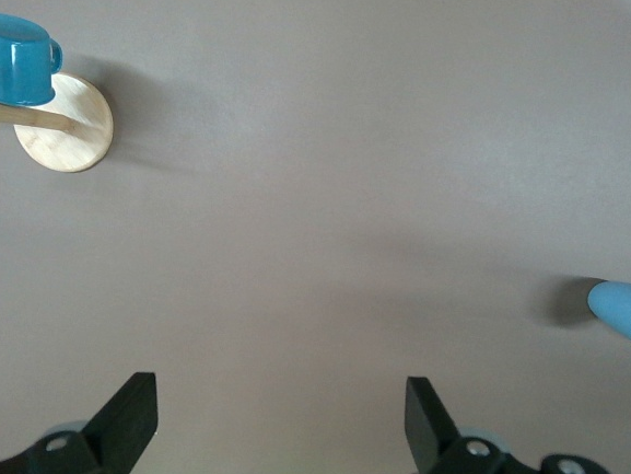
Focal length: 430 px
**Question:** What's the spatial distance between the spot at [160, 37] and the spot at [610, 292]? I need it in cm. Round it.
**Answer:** Around 72 cm, point to point.

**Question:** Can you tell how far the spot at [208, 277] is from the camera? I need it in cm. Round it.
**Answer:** It's about 62 cm away.

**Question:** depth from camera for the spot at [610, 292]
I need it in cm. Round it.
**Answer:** The camera is 60 cm from the spot at [610, 292].

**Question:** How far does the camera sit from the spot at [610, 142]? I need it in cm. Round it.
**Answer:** Roughly 61 cm.

